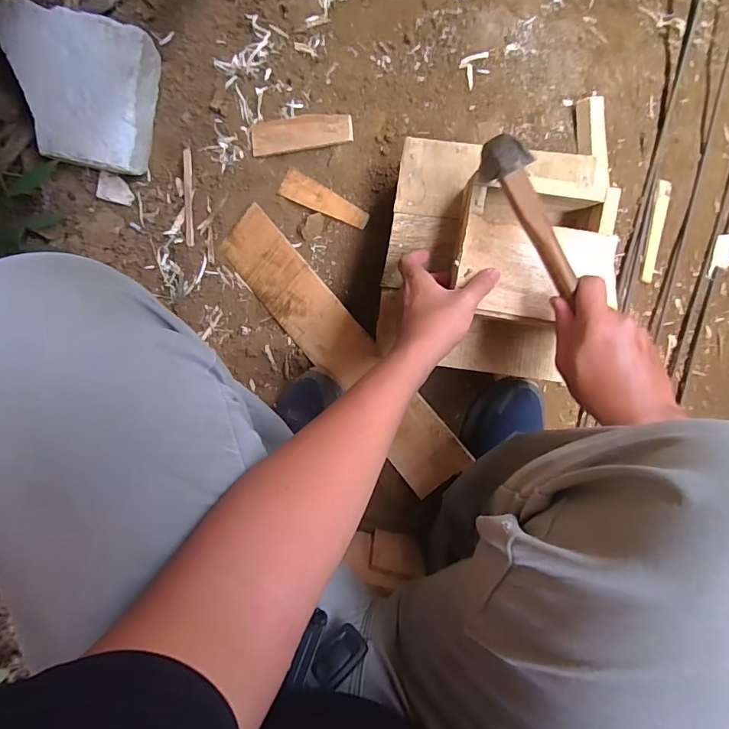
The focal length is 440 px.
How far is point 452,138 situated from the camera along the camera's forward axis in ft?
1.995

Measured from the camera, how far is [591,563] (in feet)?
0.610

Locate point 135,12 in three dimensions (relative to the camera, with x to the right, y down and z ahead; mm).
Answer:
(-358, -552, 691)

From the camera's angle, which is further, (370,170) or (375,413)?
(370,170)

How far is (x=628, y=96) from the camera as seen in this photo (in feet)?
2.100

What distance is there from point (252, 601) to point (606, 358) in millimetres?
324

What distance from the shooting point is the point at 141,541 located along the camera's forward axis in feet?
0.809

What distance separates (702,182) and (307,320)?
25.49 inches

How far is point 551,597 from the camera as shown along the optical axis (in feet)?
0.678

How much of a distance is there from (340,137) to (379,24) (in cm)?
19.0

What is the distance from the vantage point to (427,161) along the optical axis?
1.726ft

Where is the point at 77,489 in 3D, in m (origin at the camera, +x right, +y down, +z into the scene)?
(-0.150, 0.065, 0.231)

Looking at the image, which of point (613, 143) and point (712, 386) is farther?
point (712, 386)

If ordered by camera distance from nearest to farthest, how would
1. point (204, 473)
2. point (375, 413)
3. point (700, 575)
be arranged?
point (700, 575)
point (204, 473)
point (375, 413)

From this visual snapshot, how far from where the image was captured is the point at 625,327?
1.217 feet

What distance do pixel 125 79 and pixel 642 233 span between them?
2.568ft

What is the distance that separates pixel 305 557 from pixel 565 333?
0.295 m

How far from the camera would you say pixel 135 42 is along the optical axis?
622 millimetres

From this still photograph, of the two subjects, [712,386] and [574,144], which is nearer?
[574,144]

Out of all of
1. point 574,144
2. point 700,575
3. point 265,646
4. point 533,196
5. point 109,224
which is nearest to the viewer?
point 700,575

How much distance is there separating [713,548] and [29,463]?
11.79 inches

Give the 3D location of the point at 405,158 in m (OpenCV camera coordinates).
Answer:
(0.050, -0.247, 0.529)

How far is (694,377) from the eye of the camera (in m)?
0.706
